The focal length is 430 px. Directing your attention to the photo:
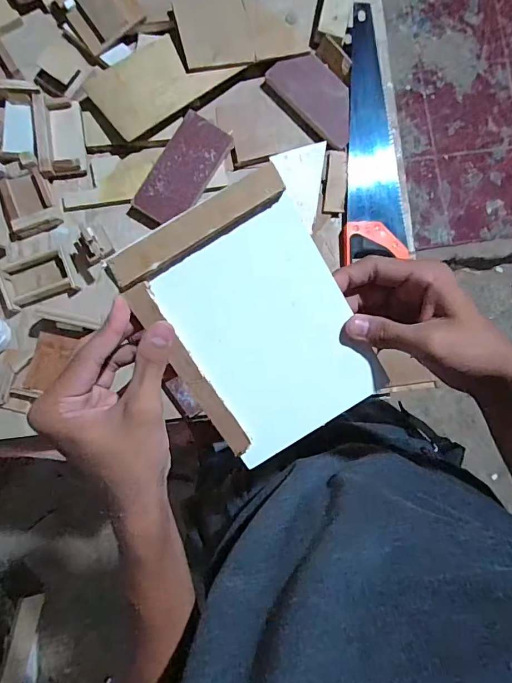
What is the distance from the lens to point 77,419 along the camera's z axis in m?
0.27

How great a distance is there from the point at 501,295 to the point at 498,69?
775mm

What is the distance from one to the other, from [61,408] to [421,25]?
179.0cm

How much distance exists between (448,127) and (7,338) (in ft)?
4.83

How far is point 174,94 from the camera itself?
2.453ft

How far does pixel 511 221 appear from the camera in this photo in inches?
55.54

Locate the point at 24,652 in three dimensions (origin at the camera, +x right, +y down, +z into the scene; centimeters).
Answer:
(-74.3, 99.9, 137.1)

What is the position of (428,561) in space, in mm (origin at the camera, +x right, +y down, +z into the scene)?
(106, 135, 261)

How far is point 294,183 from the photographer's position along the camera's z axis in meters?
0.75

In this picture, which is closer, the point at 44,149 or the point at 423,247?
the point at 44,149

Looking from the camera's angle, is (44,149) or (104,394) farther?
(44,149)

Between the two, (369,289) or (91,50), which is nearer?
(369,289)

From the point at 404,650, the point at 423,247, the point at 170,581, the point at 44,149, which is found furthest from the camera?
the point at 423,247

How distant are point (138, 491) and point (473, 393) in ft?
0.86

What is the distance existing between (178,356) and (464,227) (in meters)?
1.38

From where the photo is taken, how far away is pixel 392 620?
23.1 cm

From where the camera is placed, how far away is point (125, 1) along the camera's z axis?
74.3 cm

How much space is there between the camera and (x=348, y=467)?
0.38m

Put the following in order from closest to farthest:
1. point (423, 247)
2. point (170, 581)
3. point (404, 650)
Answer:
1. point (404, 650)
2. point (170, 581)
3. point (423, 247)

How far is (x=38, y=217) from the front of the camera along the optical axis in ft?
2.38

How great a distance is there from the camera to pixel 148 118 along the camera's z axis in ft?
2.38

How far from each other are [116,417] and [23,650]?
1.59 meters

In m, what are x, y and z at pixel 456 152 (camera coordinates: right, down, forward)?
(0.673, -0.633, 1.430)
